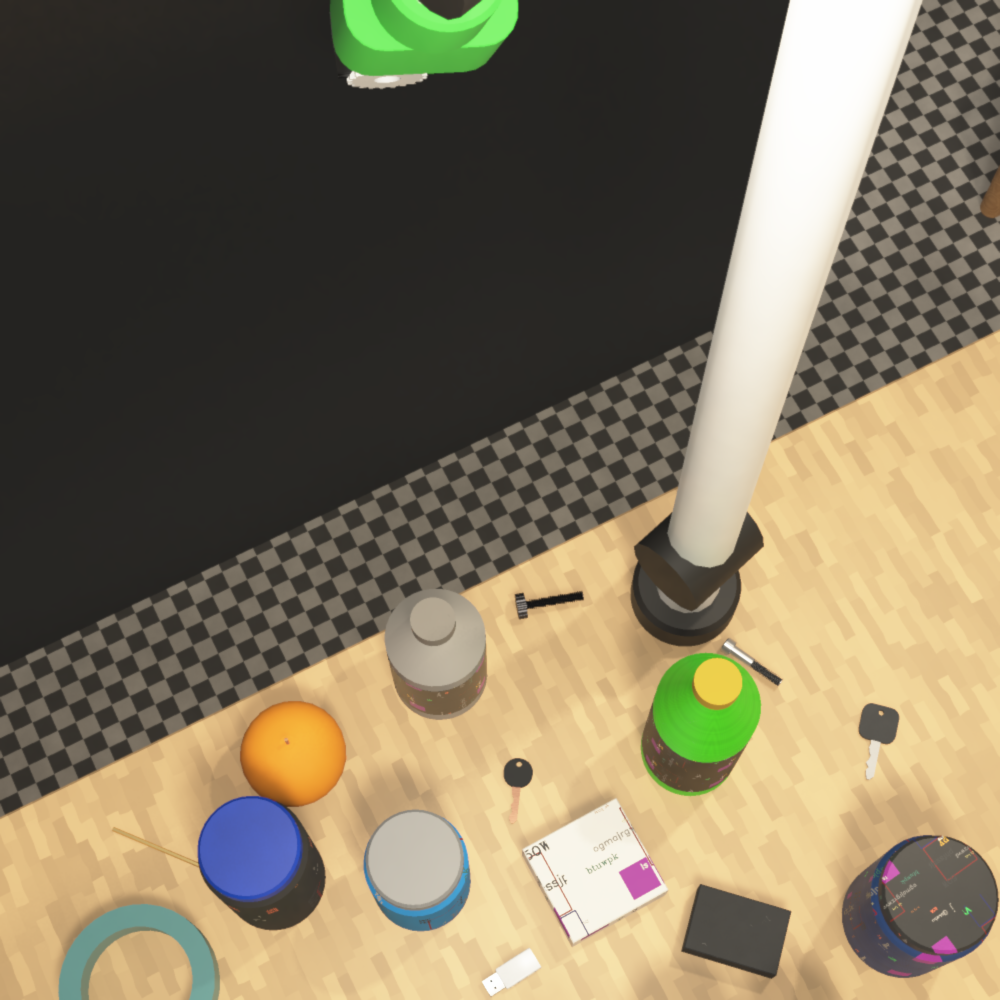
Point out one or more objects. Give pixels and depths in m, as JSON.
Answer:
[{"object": "bottle", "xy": [699, 723], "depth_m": 1.119}, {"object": "block", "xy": [736, 931], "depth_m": 1.203}]

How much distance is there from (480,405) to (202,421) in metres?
0.397

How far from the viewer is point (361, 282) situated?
158.4cm

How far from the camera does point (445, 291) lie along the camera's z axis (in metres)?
1.680

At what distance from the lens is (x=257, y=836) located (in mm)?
1110

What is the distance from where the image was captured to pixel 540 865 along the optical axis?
121.7 centimetres

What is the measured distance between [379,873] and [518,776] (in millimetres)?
162

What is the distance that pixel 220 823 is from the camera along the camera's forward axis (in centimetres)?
111.3

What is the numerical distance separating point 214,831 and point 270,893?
0.175 feet

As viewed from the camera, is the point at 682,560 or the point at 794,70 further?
the point at 682,560

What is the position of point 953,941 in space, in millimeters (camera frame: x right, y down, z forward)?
(284, 276, 1097)

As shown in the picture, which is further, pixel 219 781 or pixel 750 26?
pixel 750 26

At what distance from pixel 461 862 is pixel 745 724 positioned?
20.5cm

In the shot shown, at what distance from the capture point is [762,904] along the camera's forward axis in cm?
121.0

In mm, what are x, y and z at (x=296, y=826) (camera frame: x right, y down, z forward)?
(-129, 207, 1113)

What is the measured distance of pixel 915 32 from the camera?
2263 millimetres

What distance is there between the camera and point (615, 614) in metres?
1.309

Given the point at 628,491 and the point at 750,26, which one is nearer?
the point at 750,26
